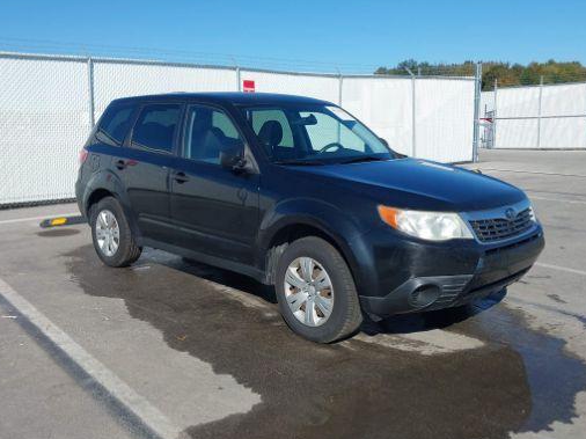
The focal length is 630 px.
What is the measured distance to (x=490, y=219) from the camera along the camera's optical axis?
428 centimetres

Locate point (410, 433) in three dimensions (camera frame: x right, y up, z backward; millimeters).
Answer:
(614, -1120, -3309)

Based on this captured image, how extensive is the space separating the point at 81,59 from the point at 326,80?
633cm

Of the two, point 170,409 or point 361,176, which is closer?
point 170,409

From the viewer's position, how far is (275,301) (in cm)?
559

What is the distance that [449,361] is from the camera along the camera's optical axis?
427cm

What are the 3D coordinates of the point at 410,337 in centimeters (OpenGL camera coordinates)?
(88, -88, -473)

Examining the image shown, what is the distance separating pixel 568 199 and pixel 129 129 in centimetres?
879

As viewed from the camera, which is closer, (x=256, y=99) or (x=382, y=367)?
(x=382, y=367)

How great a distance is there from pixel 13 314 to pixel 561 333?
4.38 meters

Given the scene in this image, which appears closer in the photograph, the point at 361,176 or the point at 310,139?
the point at 361,176

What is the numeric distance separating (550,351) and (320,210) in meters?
1.91

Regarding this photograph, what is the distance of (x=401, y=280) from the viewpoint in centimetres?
403

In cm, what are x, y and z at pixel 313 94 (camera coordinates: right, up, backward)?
(51, 316, -1583)

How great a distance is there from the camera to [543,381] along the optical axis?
13.0 feet

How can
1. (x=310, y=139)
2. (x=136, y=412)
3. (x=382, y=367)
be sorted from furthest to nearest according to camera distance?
(x=310, y=139) > (x=382, y=367) > (x=136, y=412)

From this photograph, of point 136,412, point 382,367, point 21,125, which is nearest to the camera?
point 136,412

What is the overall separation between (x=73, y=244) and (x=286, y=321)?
170 inches

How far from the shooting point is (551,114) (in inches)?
1093

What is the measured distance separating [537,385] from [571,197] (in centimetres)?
920

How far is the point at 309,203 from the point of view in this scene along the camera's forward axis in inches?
174

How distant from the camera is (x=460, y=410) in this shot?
3.58 metres

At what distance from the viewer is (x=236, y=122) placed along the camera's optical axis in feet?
17.0
